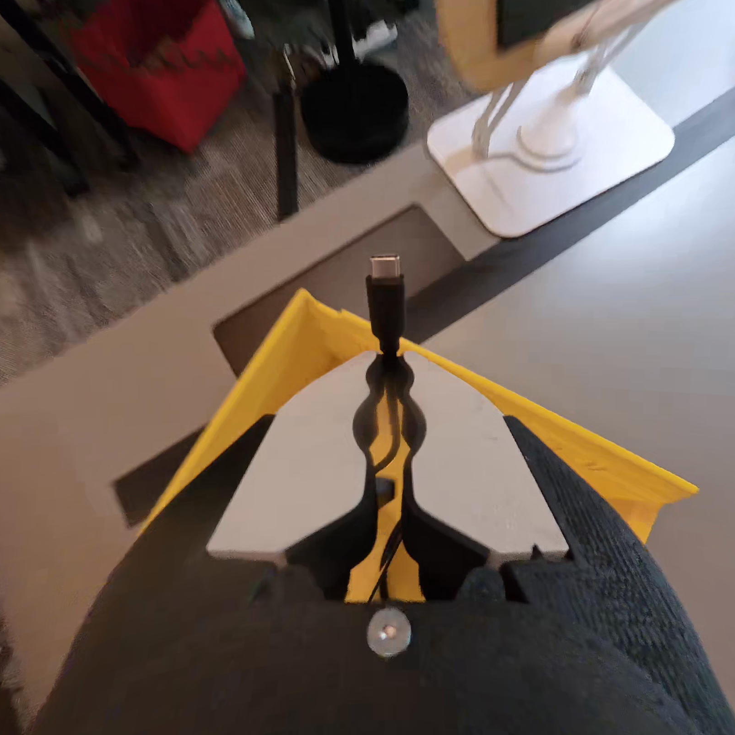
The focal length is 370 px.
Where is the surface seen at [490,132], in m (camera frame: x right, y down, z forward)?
(0.124, -0.229, 0.364)

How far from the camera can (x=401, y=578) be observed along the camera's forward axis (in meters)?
0.294

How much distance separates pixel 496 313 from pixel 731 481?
0.241 meters

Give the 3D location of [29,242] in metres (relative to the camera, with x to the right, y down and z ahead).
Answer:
(-1.178, -0.430, 1.399)

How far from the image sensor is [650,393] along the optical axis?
1.019 feet

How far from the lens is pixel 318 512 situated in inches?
2.75

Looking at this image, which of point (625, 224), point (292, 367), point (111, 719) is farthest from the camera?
point (625, 224)

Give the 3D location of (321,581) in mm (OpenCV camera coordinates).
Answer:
(-8, 42, 70)

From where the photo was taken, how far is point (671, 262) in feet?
1.124

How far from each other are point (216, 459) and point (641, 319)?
389 millimetres

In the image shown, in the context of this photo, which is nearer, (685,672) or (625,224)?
(685,672)

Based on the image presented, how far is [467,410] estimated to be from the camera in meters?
0.095

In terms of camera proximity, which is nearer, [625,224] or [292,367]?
[292,367]

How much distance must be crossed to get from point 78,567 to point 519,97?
0.646 metres

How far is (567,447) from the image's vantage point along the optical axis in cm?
23.6

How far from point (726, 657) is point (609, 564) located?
1.147ft

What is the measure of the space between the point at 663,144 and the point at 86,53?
5.190 feet

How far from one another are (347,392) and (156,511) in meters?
0.202

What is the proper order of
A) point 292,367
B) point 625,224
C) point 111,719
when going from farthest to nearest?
point 625,224 > point 292,367 > point 111,719

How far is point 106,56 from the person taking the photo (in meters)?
1.176

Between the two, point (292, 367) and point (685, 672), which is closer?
point (685, 672)

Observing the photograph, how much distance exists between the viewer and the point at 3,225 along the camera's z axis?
1437 mm

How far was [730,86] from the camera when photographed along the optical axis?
39.0 cm
